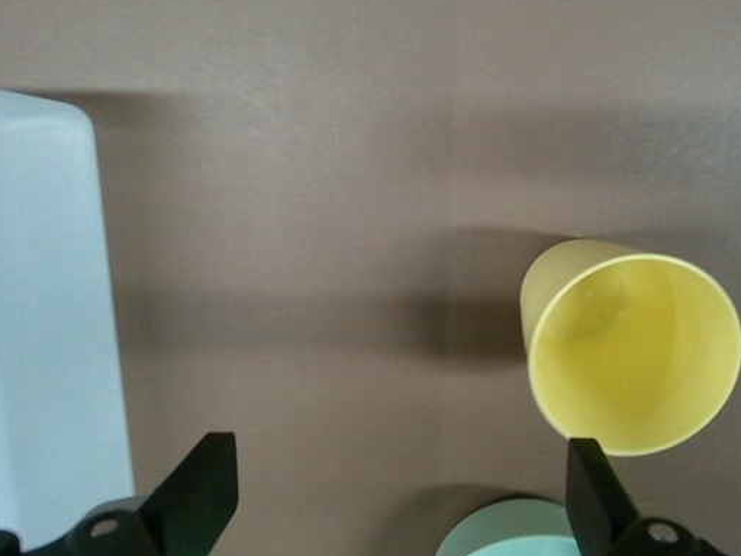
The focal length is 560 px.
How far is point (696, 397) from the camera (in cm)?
21.7
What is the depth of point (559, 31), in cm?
24.9
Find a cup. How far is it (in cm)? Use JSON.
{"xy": [631, 333], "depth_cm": 26.7}
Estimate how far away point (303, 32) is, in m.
0.25
